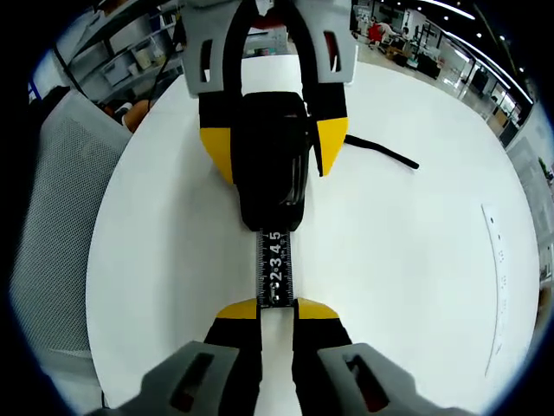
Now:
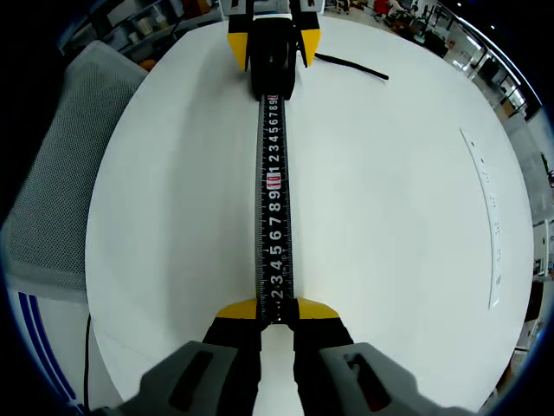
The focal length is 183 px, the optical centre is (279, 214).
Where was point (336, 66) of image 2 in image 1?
[357, 149]
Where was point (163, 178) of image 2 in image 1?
[156, 323]
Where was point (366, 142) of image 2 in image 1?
[388, 289]
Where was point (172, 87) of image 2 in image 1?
[151, 176]
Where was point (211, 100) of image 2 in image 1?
[195, 219]
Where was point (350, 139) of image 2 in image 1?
[369, 290]
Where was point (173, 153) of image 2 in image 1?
[161, 297]
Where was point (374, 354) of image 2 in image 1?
on the gripper
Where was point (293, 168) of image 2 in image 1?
hidden
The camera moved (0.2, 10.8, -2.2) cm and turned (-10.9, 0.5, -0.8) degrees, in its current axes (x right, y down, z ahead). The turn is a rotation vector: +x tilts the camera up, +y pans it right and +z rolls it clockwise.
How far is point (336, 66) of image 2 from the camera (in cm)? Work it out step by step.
Match in image 1: (357, 149)
Lens distortion: too large to triangulate
Estimated depth ≈ 18.7 cm
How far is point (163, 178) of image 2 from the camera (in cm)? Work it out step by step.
Match in image 1: (156, 323)
Lens distortion: too large to triangulate
Estimated depth ≈ 15.1 cm
